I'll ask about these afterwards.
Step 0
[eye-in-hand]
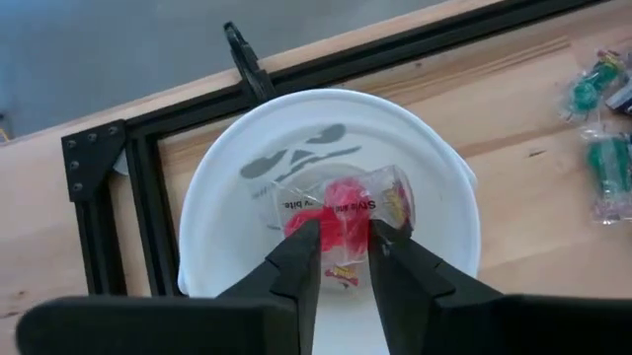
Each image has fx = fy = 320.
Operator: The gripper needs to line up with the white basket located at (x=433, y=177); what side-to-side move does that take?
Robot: right by 5.4 cm
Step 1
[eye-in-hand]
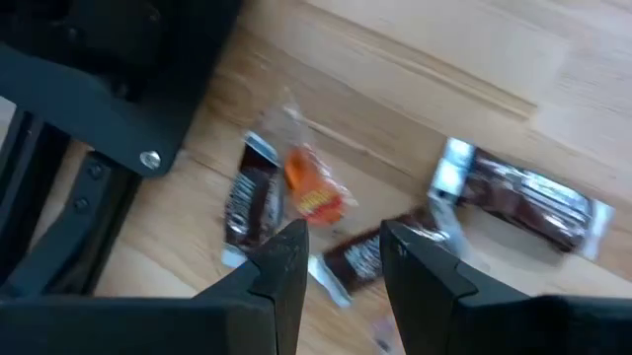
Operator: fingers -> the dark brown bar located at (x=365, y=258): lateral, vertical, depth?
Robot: right by 1.3 cm, down by 3.8 cm, forward by 4.4 cm
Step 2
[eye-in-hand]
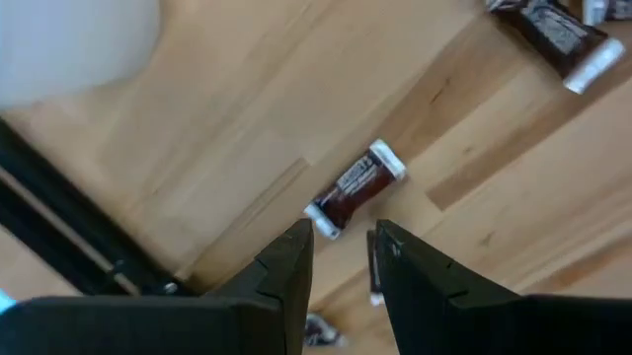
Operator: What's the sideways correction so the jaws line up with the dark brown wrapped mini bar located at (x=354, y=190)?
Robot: right by 1.6 cm
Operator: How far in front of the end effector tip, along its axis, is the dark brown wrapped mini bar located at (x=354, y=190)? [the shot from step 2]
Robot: about 12.2 cm
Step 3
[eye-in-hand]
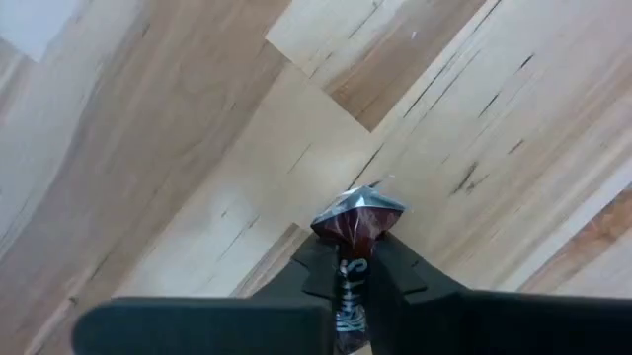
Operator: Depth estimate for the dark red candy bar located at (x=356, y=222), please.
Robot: about 9.6 cm
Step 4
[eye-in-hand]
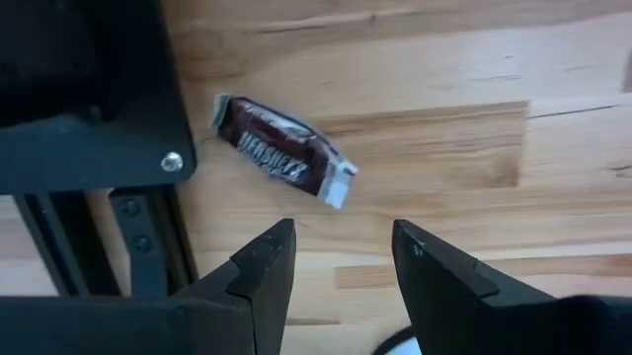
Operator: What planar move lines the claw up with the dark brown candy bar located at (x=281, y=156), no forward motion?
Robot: left by 2.8 cm, up by 1.4 cm
